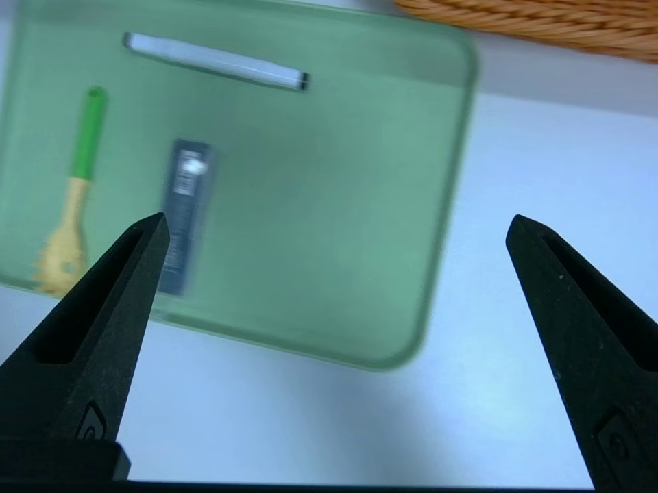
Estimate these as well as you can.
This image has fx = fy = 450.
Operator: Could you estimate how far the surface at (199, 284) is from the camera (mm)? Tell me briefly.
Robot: Measured from the camera, the surface at (199, 284) is 357 mm away.
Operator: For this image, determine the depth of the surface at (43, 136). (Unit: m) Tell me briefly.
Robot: In this image, the depth of the surface at (43, 136) is roughly 0.364 m.
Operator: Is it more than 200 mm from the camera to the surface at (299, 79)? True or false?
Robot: True
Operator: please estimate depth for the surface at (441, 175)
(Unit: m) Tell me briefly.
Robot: Seen from the camera, the surface at (441, 175) lies at a depth of 0.349 m.
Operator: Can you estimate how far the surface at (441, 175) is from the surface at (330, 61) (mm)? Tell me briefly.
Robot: Between the surface at (330, 61) and the surface at (441, 175), the distance is 126 mm.
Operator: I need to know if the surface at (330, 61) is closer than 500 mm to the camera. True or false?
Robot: True
